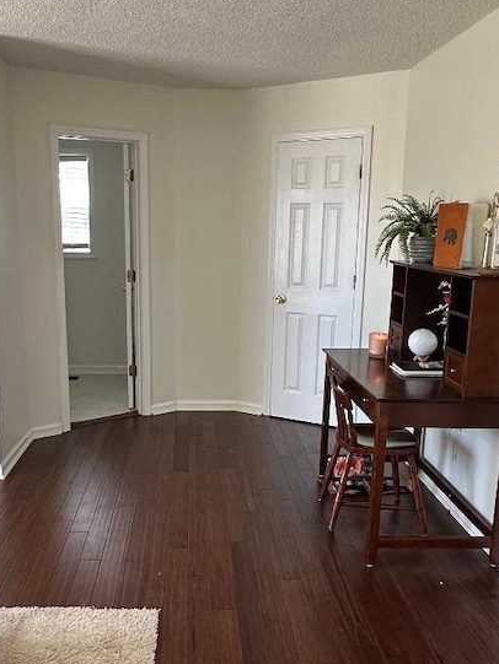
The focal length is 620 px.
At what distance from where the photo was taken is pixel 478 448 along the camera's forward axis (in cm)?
305

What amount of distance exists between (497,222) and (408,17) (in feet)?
3.61

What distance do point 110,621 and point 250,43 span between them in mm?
2923

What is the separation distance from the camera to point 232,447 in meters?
4.12

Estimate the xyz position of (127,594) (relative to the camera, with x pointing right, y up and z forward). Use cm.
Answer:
(-49, -104, 240)

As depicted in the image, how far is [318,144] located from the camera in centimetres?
441

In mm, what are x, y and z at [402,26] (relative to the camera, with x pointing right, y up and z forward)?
(748, 1510, 3173)

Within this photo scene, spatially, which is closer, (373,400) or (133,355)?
(373,400)

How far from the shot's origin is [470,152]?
126 inches

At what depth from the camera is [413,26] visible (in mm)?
3173

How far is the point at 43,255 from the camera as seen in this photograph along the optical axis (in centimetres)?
413

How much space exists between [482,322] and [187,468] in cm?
194

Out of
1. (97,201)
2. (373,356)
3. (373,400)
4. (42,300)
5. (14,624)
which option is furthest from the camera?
(97,201)

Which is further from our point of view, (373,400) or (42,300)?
(42,300)

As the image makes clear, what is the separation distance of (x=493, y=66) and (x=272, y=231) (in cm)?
196

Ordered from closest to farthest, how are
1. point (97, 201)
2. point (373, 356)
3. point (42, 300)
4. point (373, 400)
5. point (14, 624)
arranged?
point (14, 624)
point (373, 400)
point (373, 356)
point (42, 300)
point (97, 201)

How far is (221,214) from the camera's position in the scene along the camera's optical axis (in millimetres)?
4727

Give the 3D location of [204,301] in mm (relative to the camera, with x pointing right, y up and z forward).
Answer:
(-355, 237, 4816)

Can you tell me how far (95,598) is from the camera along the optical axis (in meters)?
2.36

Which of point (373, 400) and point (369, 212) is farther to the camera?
point (369, 212)

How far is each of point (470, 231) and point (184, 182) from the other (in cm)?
236

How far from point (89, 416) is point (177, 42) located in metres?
2.76

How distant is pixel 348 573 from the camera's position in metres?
2.64
